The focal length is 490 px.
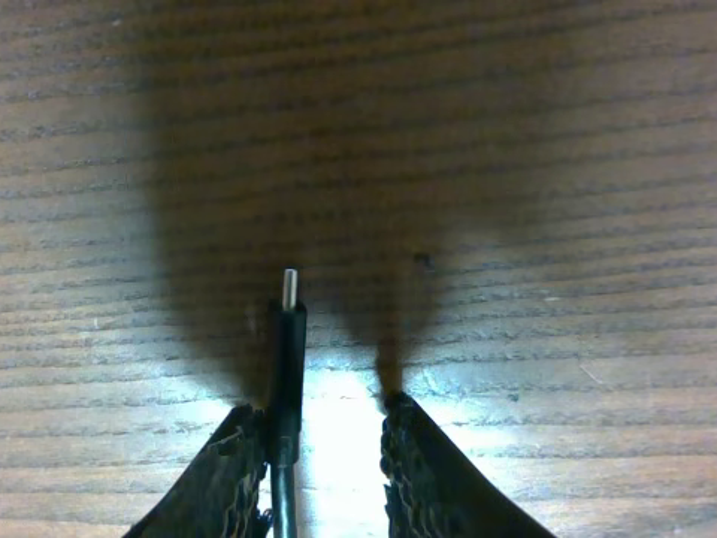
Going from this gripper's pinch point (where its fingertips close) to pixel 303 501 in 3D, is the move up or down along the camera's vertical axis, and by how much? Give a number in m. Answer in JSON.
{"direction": "down", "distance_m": 0.019}

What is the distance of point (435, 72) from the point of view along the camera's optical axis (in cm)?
7.8

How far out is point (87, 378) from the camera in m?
0.096

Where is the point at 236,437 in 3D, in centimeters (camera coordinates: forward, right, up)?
(8.3, -2.1, -3.0)

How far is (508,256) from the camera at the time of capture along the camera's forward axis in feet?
0.295

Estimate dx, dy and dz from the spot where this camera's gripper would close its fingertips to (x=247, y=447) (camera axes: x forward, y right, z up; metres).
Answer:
(-0.009, -0.010, 0.002)

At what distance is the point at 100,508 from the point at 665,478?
0.128 m

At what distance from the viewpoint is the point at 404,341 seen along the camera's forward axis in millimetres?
96

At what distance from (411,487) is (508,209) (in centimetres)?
5.2

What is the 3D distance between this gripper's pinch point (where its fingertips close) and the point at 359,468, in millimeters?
19

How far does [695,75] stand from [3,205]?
0.386ft

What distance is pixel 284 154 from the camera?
3.20 inches

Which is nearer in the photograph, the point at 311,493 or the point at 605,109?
the point at 605,109

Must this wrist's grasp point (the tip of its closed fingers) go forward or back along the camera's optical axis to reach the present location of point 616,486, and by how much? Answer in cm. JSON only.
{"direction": "forward", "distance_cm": 1.8}

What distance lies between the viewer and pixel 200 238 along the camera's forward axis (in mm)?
86

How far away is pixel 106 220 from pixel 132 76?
2.6 centimetres

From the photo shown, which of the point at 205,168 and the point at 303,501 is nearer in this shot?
the point at 205,168

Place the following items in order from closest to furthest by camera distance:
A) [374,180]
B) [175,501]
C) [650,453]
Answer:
[175,501] < [374,180] < [650,453]

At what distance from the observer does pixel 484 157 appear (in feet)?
0.274

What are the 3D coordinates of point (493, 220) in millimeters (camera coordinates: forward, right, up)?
(88, 23, 9)

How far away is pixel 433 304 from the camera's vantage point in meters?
0.093

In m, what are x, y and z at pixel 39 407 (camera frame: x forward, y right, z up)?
(0.098, -0.069, -0.030)

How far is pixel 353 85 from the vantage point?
3.06 inches

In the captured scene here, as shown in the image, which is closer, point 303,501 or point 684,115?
point 684,115

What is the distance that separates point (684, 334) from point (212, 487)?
0.295ft

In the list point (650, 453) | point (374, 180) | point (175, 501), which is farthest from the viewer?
point (650, 453)

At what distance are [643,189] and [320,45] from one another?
0.059 meters
